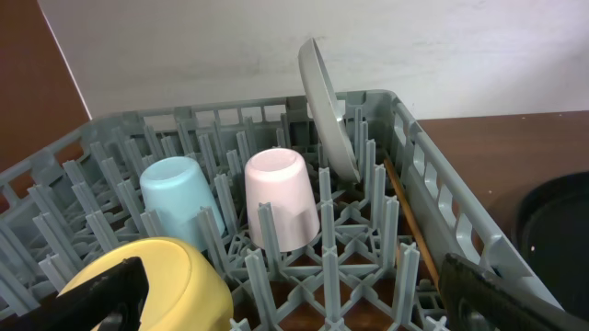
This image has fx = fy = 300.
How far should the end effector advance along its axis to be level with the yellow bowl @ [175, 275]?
I'd say 7.6 cm.

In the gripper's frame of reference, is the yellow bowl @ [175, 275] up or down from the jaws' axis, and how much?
Go 8.2 cm down.

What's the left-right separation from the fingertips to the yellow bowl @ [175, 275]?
Probably 8.0 cm left.

